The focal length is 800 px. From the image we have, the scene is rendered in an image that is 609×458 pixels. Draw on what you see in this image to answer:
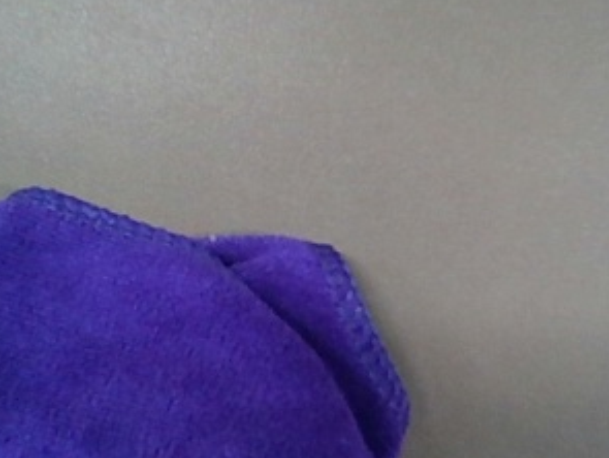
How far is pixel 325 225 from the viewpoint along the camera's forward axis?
182 millimetres

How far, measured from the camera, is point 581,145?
0.592ft

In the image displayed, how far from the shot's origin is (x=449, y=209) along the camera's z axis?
0.182 m

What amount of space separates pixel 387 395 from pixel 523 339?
3.6 cm

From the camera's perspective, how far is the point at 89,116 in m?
0.182

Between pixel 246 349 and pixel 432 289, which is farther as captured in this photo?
pixel 432 289

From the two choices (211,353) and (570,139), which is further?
(570,139)

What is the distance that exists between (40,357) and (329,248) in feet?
0.211

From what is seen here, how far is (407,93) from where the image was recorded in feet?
0.593

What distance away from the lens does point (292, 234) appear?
18.2 centimetres

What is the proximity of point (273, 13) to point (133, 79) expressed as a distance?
0.113 feet

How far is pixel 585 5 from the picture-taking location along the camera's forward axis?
17.9cm

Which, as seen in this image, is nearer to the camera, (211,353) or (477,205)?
(211,353)

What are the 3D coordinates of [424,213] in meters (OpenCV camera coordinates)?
(0.027, -0.003, 0.182)

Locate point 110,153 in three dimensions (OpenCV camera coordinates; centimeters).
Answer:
(-4.4, -1.7, 18.2)

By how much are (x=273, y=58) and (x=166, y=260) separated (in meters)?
0.053

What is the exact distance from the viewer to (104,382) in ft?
0.490
